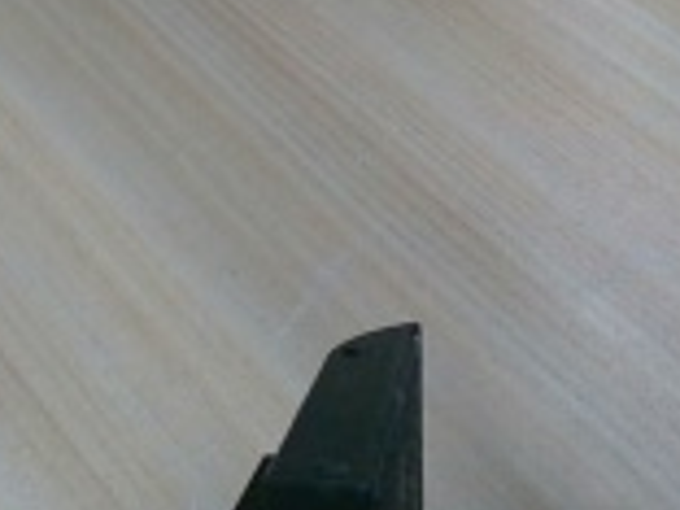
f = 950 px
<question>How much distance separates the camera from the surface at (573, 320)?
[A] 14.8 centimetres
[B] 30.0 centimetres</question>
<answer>A</answer>
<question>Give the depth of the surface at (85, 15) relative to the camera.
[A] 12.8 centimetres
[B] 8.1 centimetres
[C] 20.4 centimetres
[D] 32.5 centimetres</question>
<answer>C</answer>
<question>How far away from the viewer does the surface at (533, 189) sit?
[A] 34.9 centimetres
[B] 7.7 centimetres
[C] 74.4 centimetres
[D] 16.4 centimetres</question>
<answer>D</answer>
